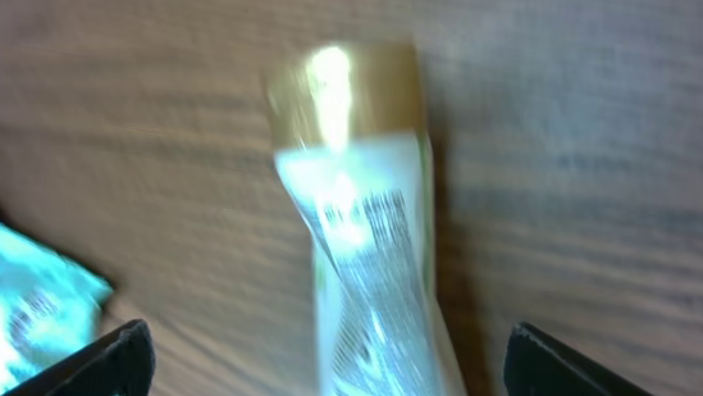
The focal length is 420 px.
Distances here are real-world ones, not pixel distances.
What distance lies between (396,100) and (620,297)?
0.099m

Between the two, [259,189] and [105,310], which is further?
[105,310]

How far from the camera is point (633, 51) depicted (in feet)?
0.431

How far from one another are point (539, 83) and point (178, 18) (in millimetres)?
146

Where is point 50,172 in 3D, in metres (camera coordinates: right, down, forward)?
(-0.154, -0.013, 0.202)

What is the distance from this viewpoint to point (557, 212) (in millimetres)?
141

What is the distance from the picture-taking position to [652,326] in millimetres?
137

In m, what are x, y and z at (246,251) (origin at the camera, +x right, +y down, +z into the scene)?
(-0.045, 0.023, 0.175)

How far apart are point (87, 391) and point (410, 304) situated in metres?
0.074

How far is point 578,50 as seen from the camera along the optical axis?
0.135 meters

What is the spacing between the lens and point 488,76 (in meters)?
0.143

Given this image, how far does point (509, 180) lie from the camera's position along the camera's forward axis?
14.4 centimetres

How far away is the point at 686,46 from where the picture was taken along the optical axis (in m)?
0.128

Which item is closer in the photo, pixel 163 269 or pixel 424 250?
pixel 424 250

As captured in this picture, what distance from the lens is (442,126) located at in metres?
0.149

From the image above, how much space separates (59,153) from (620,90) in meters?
0.241

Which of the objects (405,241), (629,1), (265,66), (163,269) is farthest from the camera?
(163,269)

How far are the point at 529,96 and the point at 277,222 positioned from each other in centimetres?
10.4

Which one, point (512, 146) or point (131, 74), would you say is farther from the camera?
point (131, 74)

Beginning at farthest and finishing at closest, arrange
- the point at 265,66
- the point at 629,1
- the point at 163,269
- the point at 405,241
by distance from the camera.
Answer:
1. the point at 163,269
2. the point at 265,66
3. the point at 629,1
4. the point at 405,241

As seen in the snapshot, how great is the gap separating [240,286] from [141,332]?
91mm

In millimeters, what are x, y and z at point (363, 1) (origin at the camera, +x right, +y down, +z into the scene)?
(4, -72, 152)

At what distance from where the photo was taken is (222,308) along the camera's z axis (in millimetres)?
181
